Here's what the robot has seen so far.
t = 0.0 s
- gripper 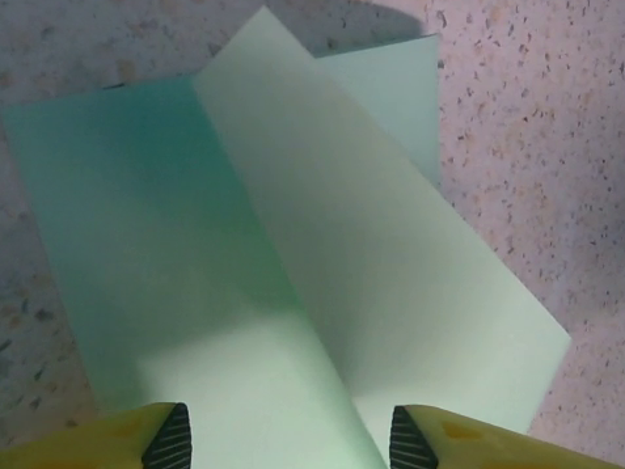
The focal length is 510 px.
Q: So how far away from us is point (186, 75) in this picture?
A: 0.088 m
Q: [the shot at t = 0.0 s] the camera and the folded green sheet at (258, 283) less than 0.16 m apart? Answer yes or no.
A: yes
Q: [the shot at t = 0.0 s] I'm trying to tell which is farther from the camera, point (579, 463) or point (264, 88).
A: point (264, 88)
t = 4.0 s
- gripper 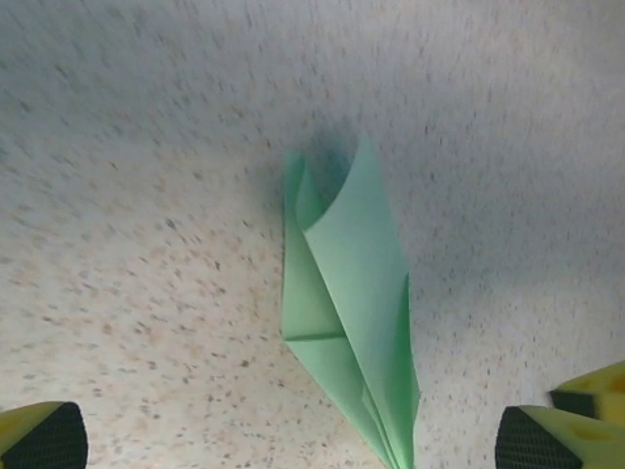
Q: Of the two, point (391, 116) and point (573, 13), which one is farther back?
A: point (573, 13)
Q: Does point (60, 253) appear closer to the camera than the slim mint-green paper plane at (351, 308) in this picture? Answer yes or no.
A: yes
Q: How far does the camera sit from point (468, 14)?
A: 0.390 m
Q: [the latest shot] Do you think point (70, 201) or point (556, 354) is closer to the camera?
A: point (70, 201)
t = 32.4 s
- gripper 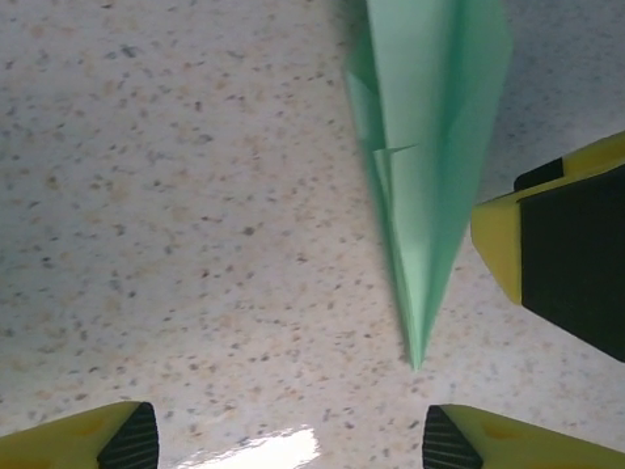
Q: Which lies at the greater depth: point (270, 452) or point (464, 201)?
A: point (464, 201)
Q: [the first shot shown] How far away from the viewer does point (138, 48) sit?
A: 0.082 m
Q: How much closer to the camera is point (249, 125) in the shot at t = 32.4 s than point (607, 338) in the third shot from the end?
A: 0.061 m
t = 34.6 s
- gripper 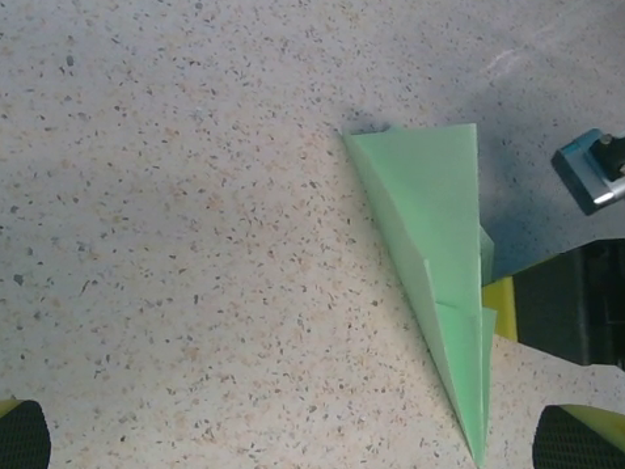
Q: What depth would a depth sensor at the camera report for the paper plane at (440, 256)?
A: 0.285 m
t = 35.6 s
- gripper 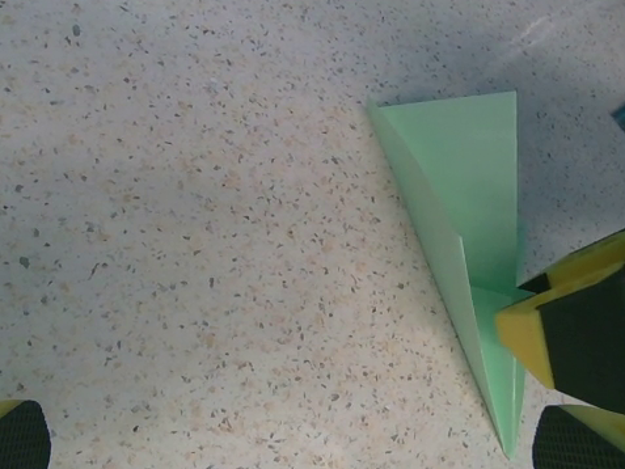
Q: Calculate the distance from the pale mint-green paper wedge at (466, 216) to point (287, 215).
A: 0.122 m
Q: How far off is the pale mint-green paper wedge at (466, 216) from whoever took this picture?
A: 0.310 m
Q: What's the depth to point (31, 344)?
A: 0.176 m
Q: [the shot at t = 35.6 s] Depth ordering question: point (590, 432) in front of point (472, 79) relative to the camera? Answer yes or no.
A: yes
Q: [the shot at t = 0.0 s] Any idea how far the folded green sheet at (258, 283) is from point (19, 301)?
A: 0.046 m
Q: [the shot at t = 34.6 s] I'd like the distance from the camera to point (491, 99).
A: 0.416 m
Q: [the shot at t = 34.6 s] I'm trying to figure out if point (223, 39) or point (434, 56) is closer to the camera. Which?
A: point (223, 39)
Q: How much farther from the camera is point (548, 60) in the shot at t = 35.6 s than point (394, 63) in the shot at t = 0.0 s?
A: 0.292 m
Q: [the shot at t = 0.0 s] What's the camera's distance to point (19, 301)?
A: 0.078 m
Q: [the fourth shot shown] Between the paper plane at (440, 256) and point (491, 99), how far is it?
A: 0.191 m
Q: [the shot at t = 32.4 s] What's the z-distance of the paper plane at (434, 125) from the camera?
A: 0.225 m
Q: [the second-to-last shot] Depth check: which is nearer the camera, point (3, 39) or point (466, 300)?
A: point (3, 39)
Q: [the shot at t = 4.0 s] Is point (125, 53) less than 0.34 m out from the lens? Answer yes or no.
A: yes
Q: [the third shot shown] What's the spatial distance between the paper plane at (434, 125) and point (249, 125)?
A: 0.083 m
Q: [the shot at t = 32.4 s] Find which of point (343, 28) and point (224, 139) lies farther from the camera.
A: point (343, 28)
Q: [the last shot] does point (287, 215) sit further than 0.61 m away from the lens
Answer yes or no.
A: no
